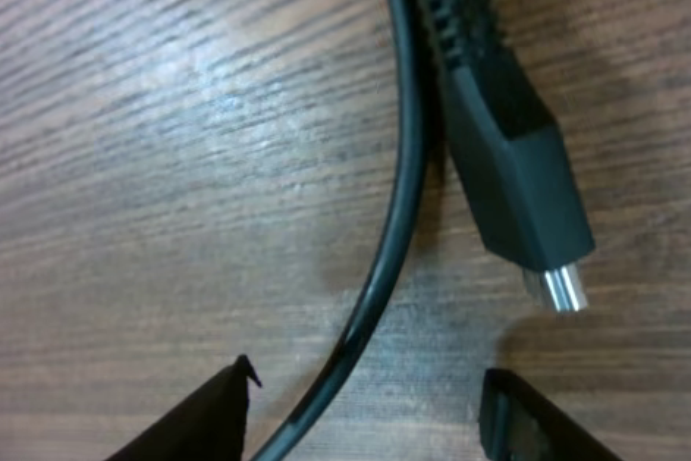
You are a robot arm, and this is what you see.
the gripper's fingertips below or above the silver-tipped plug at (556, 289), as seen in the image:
Below
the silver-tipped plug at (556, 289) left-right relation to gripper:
Right
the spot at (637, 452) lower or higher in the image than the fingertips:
Lower
